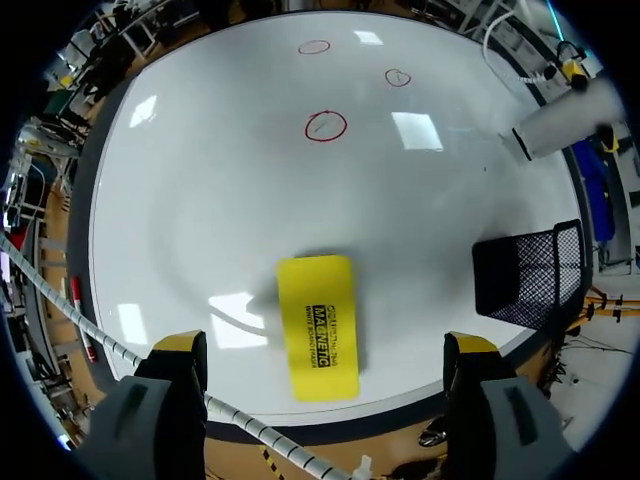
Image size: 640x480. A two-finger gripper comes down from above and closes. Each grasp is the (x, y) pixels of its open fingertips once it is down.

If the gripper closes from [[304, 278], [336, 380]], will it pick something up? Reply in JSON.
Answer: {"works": false, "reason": "too_narrow"}

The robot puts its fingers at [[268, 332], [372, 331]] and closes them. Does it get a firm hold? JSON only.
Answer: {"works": true}

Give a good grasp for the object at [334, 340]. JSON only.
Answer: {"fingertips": [[274, 331], [366, 324]]}

